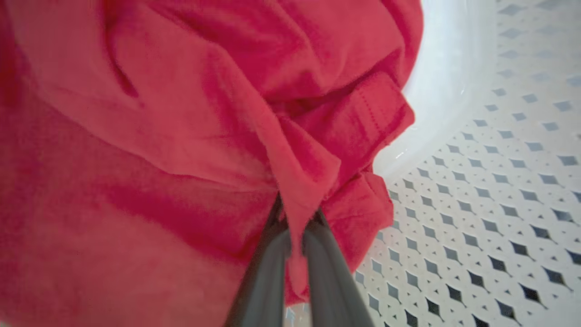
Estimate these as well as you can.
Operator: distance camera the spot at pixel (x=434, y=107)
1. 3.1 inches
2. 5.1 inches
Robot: 2.
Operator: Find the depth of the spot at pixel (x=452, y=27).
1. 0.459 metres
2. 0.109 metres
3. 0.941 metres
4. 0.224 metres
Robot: 2.
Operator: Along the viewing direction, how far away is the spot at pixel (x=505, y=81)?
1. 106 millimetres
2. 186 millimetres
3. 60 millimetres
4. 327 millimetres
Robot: 1.
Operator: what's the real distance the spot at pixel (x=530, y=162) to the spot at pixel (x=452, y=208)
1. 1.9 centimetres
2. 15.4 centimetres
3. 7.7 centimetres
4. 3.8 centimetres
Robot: 4.
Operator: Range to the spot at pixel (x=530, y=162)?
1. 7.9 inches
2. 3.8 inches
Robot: 2.
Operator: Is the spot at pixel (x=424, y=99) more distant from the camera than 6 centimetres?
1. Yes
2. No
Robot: 1.
